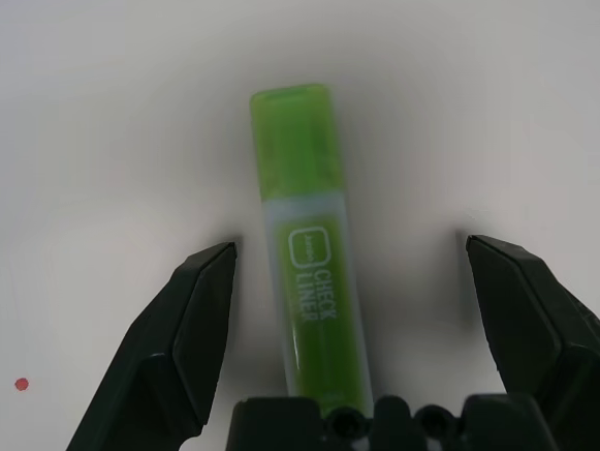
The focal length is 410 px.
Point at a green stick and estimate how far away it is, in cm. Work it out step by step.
Position in the image: (306, 269)
Edges: (269, 258), (349, 248)
Size in the image = √((349 − 269)² + (258 − 248)²) = 81 px
Physical size ≈ 2.3 cm
Depth = focal length × physical size / size in the image = 410 × 2.3 / 81 = 11.6 cm
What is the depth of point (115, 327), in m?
0.123
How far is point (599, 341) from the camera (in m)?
0.074
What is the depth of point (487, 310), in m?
0.107
